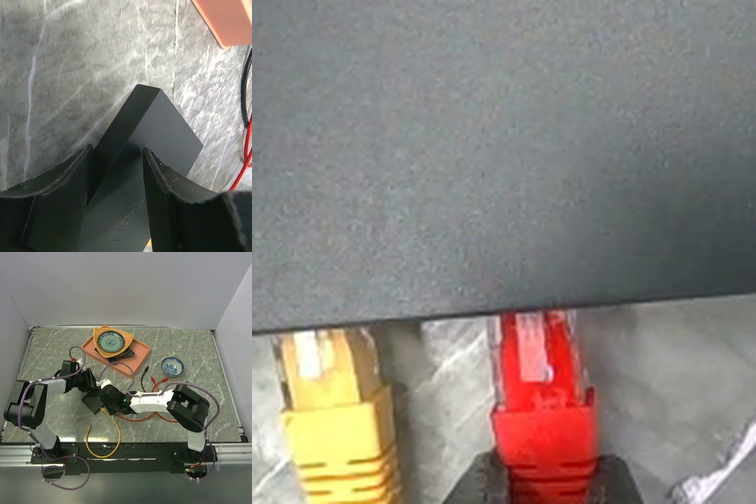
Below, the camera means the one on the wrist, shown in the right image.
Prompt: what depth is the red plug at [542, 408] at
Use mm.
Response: 135

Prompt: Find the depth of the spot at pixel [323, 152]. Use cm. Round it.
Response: 12

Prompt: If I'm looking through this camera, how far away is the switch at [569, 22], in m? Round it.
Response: 0.12

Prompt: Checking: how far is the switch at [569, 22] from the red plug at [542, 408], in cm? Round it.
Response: 5

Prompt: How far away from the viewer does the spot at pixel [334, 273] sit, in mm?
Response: 124

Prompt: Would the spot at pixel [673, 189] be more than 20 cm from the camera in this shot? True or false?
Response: false

